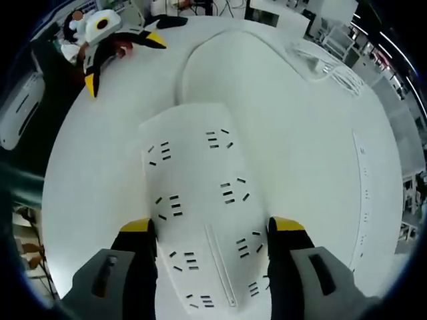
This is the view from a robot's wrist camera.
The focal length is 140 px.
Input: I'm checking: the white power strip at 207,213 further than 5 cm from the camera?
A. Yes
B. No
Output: A
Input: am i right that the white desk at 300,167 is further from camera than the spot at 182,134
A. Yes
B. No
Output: A
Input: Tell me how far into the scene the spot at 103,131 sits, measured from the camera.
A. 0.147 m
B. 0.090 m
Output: A
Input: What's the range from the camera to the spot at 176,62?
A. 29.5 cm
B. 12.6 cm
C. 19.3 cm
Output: C
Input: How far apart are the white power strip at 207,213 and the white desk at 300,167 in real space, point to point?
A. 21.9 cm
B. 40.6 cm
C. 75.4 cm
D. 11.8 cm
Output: D
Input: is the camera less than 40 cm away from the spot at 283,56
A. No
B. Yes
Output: B
